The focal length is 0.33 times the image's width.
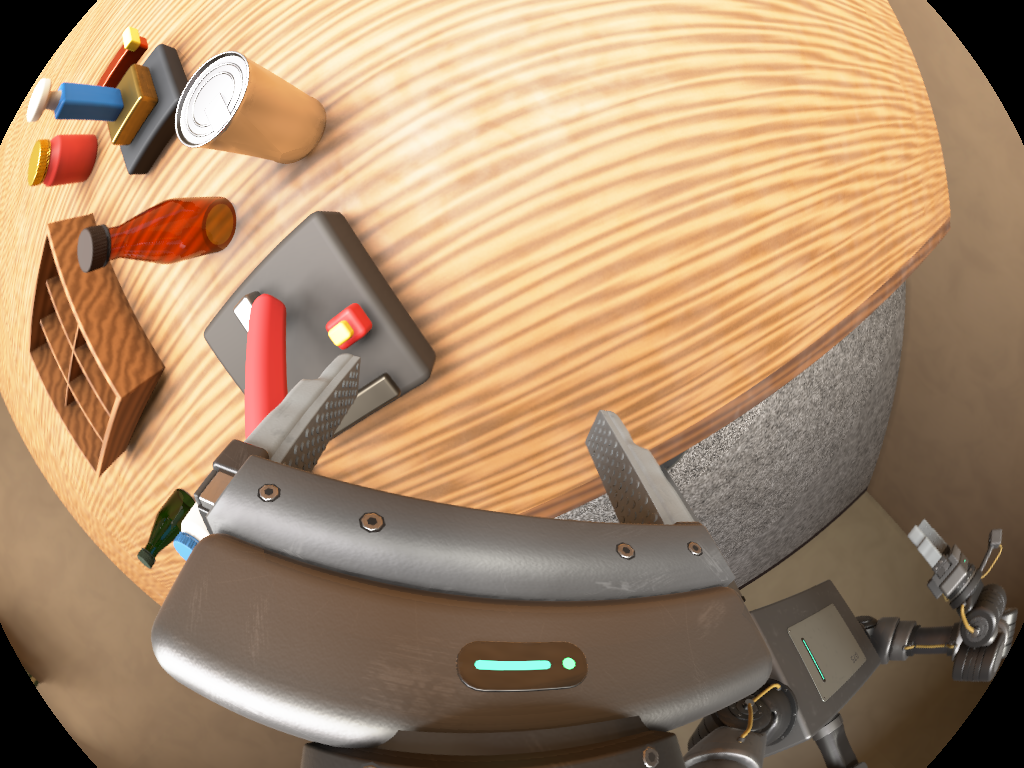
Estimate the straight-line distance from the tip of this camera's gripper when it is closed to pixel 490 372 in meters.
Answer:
0.143

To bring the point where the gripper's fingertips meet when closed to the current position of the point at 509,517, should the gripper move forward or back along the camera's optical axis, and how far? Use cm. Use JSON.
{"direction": "back", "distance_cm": 8.7}

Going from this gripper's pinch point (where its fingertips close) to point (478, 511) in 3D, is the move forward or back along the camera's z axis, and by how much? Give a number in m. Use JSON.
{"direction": "back", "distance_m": 0.088}

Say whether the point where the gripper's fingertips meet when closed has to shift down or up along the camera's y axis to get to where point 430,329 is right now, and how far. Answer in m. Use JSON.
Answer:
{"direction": "up", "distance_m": 0.053}

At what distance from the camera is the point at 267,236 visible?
21.9cm

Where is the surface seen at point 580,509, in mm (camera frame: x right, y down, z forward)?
(349, 640, 1632)

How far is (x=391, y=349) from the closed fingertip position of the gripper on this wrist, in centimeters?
10.7

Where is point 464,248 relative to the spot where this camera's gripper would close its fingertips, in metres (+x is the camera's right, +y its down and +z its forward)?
(-0.022, -0.112, 0.093)

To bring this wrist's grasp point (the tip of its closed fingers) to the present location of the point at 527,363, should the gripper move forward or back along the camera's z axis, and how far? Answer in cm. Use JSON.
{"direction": "forward", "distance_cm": 14.1}

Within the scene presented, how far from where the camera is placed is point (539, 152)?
21.5 centimetres

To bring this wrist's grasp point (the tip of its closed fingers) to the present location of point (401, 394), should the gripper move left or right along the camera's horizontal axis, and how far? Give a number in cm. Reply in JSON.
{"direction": "left", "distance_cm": 6.8}

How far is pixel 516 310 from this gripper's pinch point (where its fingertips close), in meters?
0.138

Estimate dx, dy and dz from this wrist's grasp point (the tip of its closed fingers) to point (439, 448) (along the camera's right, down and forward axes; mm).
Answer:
(-57, 55, 173)

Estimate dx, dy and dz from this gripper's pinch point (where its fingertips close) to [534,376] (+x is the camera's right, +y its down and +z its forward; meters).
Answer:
(0.034, -0.015, 0.147)

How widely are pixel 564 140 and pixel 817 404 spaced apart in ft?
7.575

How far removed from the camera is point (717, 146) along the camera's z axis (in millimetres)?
212

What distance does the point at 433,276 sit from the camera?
0.829ft

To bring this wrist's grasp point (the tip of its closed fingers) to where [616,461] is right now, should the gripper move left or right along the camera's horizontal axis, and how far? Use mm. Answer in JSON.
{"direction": "right", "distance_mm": 57}

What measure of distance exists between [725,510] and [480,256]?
2.317 meters

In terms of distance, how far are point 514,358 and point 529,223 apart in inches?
4.44
